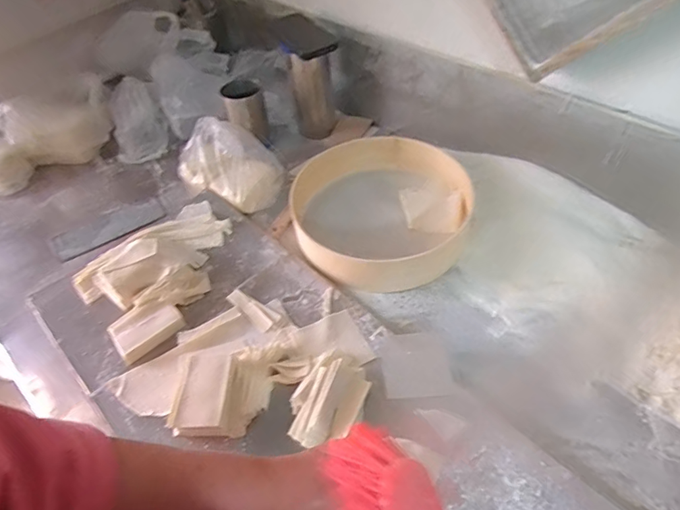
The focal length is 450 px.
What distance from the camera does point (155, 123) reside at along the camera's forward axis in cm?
98.6

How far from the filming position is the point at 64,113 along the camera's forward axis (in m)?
0.931

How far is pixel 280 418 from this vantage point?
0.576 metres

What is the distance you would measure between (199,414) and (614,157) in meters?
0.676

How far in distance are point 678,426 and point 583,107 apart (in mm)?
445

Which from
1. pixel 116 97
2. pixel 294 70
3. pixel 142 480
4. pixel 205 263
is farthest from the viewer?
pixel 116 97

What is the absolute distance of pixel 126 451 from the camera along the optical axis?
1.071 feet

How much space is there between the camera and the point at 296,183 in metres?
0.831

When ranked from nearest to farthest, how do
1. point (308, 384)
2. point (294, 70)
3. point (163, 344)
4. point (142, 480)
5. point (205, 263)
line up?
1. point (142, 480)
2. point (308, 384)
3. point (163, 344)
4. point (205, 263)
5. point (294, 70)

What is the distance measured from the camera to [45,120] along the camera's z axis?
909mm

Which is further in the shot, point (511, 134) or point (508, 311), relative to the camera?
point (511, 134)

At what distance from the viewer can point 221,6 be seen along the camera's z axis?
3.723 feet

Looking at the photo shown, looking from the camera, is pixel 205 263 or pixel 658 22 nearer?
pixel 658 22

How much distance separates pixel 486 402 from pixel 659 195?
395 millimetres

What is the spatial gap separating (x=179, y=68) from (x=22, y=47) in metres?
0.298

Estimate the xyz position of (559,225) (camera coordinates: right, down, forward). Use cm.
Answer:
(35.1, -4.8, 72.4)

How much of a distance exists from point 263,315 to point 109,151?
1.912 ft

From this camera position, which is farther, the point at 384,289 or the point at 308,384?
the point at 384,289

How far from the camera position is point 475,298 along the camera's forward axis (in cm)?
68.8

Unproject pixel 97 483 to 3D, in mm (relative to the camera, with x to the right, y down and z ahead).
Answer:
(-163, 154, 304)

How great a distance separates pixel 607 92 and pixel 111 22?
3.146ft

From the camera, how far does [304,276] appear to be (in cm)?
71.1

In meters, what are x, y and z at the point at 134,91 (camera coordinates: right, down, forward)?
(-0.462, -0.367, 1.020)
